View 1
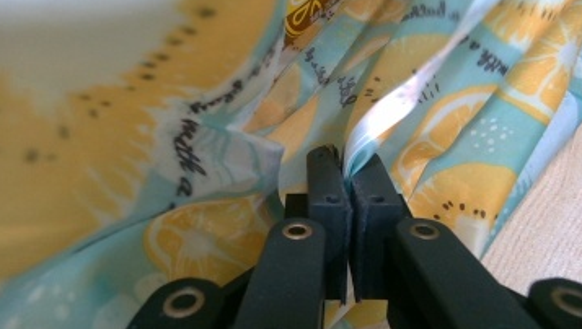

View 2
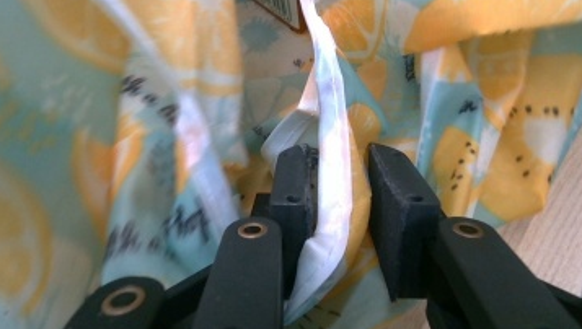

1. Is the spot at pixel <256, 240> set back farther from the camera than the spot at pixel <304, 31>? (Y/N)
N.
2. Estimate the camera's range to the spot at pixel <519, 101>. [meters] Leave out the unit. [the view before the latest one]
0.10
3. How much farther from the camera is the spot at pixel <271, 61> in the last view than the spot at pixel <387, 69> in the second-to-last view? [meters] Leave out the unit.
0.04
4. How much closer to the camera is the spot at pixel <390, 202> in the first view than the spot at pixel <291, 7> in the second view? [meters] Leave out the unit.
0.05
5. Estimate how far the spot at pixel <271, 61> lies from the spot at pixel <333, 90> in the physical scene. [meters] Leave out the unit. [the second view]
0.06
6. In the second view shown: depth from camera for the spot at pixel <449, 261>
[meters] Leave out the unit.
0.06
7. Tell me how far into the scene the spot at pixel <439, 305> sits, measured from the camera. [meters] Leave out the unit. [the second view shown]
0.07
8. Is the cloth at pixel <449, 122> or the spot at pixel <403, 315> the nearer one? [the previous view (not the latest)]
spot at pixel <403, 315>
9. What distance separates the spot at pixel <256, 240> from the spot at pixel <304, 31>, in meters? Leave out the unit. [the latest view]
0.10
